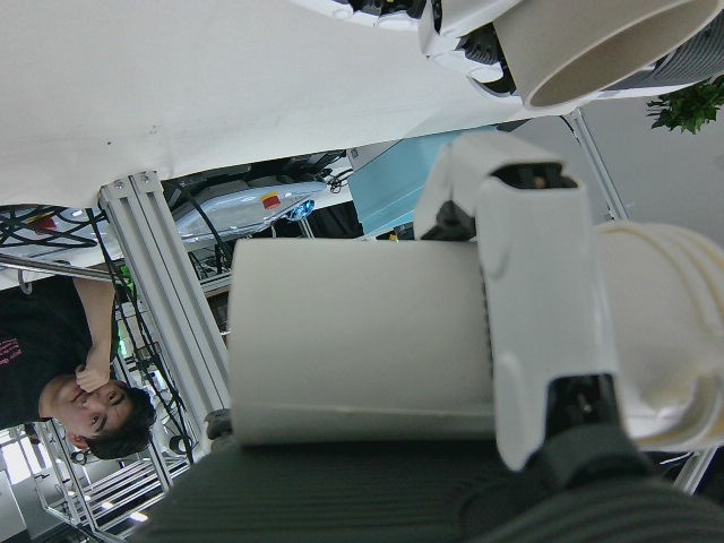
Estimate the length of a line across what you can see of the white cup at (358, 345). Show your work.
Actual size ≈ 4.1 cm
Endpoints: (355, 240), (362, 439)
Apparent size = √((362 - 355)² + (439 - 240)²) = 199 px
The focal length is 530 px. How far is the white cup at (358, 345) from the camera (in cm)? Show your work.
Distance from the camera = focal length · actual size / apparent size = 530 · 4.1 / 199 = 10.9 cm
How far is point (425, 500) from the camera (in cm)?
8.6
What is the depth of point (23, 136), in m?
0.439
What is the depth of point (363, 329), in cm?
10.3
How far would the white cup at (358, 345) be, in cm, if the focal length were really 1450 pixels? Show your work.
Distance from the camera = focal length · actual size / apparent size = 1450 · 4.1 / 199 = 29.9 cm
